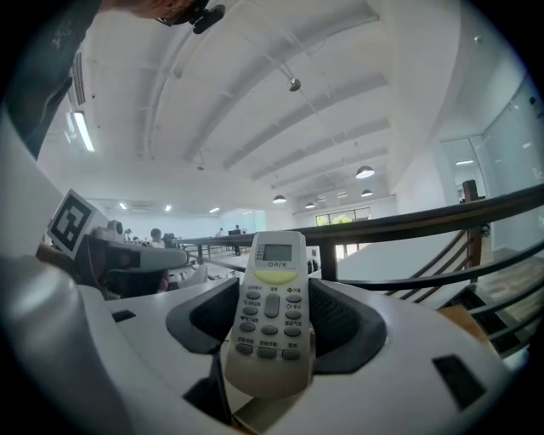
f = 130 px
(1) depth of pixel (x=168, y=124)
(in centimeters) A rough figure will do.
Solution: 211 centimeters.
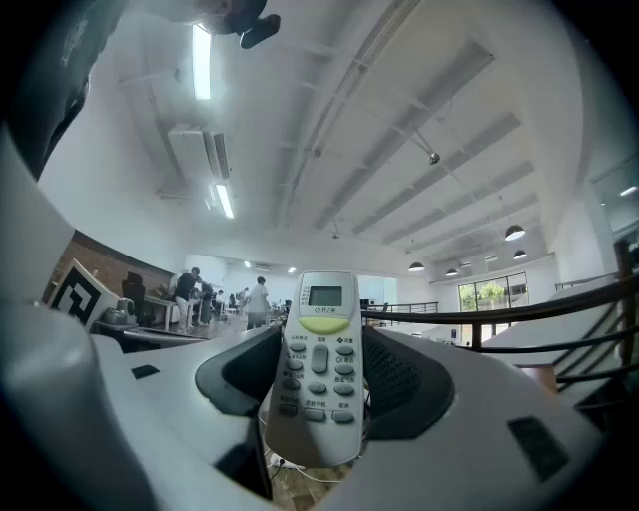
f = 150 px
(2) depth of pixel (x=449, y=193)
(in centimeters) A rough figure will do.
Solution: 309 centimeters.
